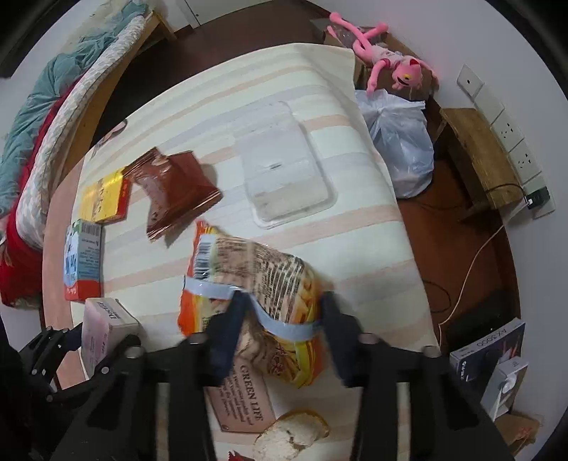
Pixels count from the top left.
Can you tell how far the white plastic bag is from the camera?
approximately 49.5 cm
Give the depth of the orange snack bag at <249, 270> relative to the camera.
approximately 11.3 cm
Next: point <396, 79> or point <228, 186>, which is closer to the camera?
point <228, 186>
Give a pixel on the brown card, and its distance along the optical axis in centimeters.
<245, 397>, 12.6 cm
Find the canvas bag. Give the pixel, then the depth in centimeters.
no canvas bag in this image
